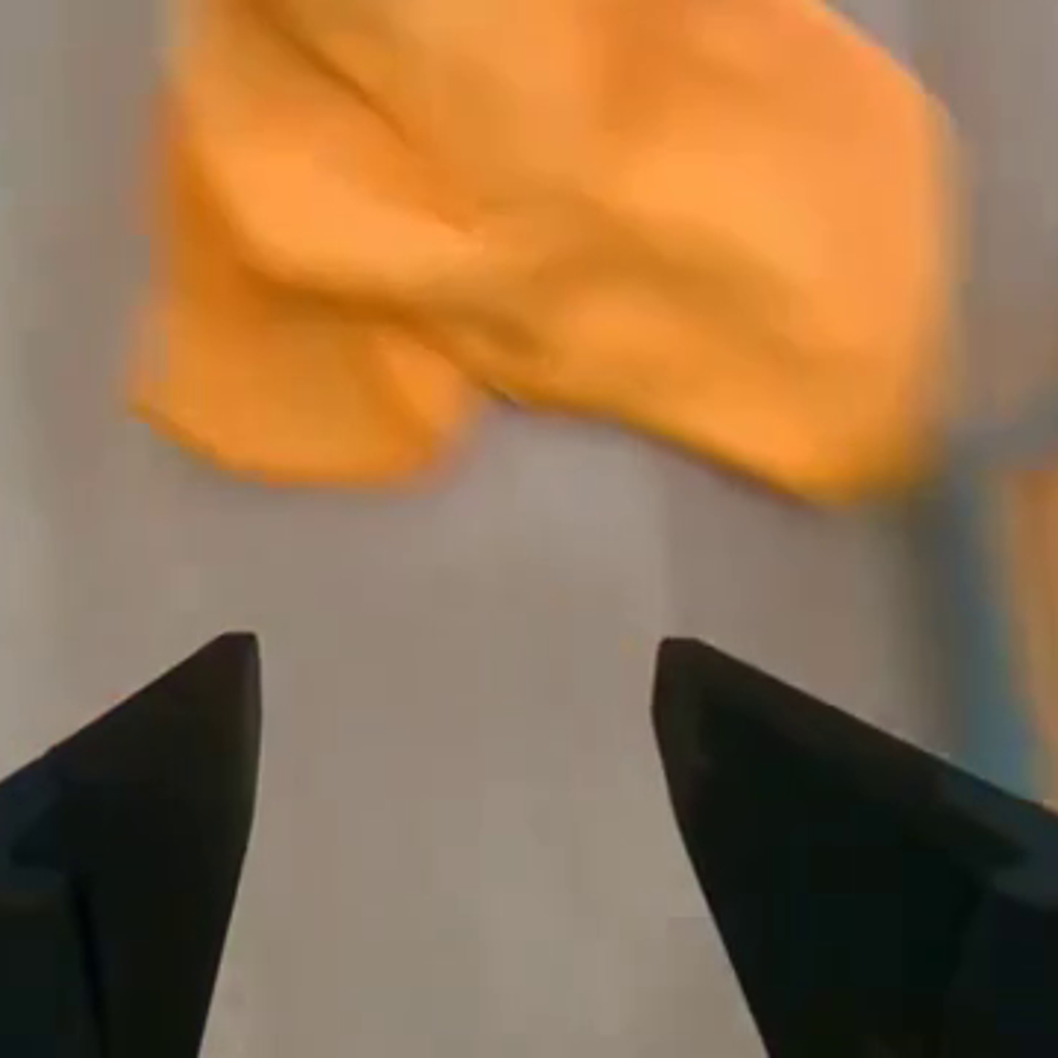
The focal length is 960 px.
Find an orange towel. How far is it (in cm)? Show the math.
Position in the image: (565, 204)
Edges: (167, 230), (948, 253)
Size in pixels = √((948 − 167)² + (253 − 230)²) = 781 px
Physical size ≈ 22.1 cm
Distance = focal length × physical size / size in pixels = 960 × 22.1 / 781 = 27.2 cm
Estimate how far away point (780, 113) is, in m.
0.256
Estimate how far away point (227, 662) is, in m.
0.096
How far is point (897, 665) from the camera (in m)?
0.271
